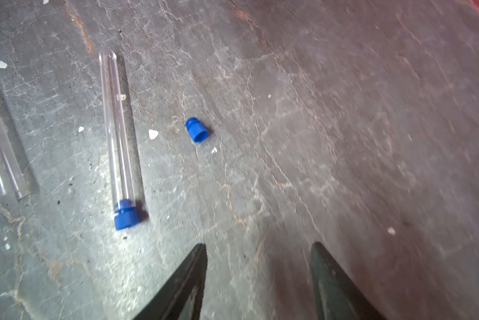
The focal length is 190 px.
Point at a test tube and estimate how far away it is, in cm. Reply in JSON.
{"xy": [126, 216], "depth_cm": 14.4}
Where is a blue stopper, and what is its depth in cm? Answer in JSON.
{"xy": [198, 133], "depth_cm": 17.1}
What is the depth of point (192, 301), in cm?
8.0
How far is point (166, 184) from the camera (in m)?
0.167
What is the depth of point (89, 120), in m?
0.175
